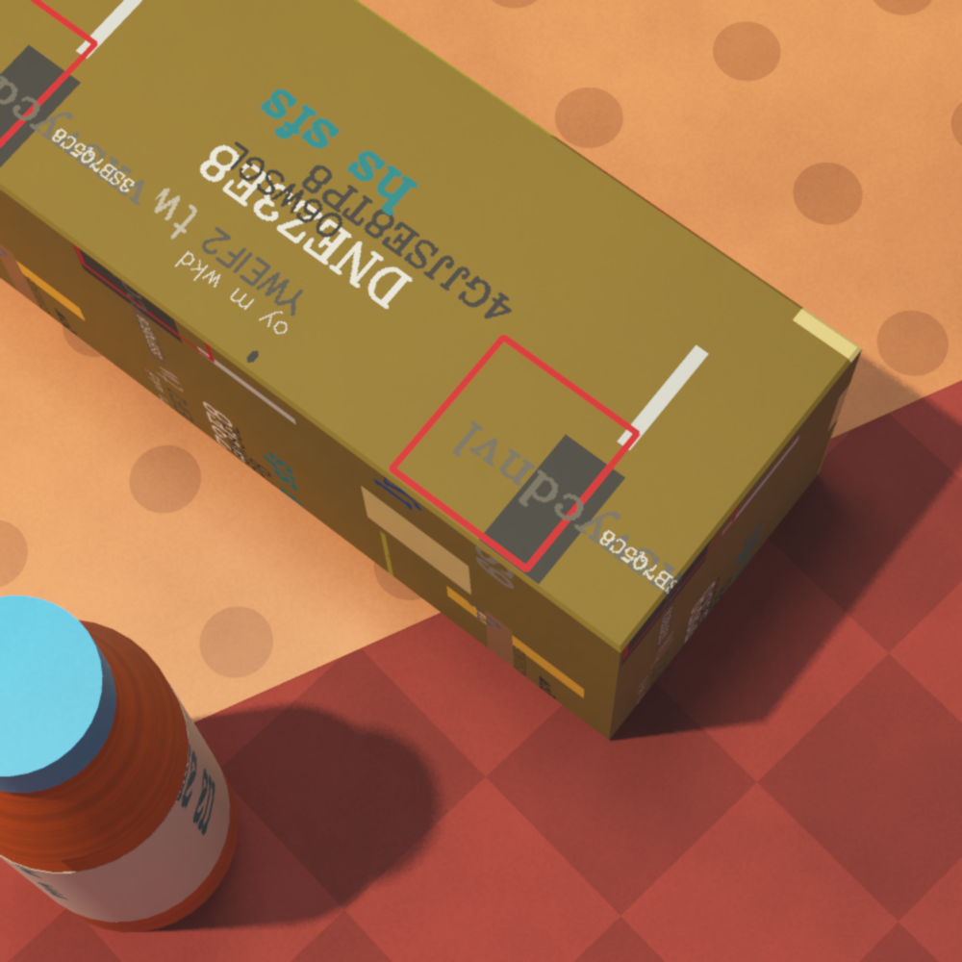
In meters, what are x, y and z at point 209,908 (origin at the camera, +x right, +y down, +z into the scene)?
(-0.057, 0.090, 0.477)

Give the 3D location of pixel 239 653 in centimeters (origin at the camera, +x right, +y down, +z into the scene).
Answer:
(-5.3, 3.8, 49.5)

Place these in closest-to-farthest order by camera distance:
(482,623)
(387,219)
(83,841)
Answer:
1. (83,841)
2. (387,219)
3. (482,623)

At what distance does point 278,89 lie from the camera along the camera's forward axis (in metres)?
0.459

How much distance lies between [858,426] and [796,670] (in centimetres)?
5.8

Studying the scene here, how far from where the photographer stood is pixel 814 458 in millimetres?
482

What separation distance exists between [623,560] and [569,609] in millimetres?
14

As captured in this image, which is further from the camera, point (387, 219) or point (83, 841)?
point (387, 219)

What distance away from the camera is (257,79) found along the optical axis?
0.460 metres

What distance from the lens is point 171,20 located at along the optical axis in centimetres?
46.5

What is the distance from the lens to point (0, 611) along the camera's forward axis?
37.1 centimetres

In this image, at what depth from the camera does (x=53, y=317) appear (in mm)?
521

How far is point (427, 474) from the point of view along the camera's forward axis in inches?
16.95

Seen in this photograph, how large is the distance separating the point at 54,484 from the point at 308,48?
11.7cm

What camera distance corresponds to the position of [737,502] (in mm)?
428

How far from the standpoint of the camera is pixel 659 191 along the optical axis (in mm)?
530

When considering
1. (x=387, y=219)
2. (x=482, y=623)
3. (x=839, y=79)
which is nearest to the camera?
(x=387, y=219)

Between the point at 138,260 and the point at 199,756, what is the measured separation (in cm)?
9.8

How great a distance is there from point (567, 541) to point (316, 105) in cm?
10.5

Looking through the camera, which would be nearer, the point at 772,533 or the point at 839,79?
the point at 772,533

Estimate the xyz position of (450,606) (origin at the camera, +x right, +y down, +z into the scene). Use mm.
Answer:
(-6, 27, 485)

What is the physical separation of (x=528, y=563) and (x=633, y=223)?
0.073 meters

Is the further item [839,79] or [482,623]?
[839,79]
